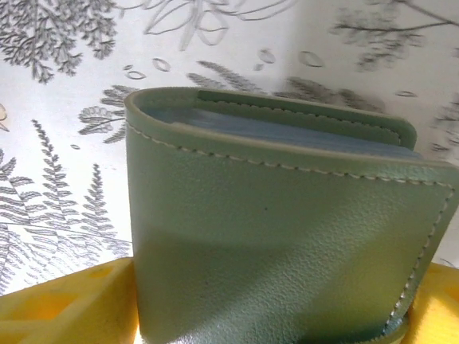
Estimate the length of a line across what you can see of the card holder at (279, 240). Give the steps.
True size ≈ 6.9 cm
Edge pixels: (131, 215), (452, 215)
Size in the image = 452 − 131 = 321 px
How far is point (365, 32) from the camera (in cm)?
8.7
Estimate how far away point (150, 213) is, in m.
0.07
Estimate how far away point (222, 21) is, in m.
0.09
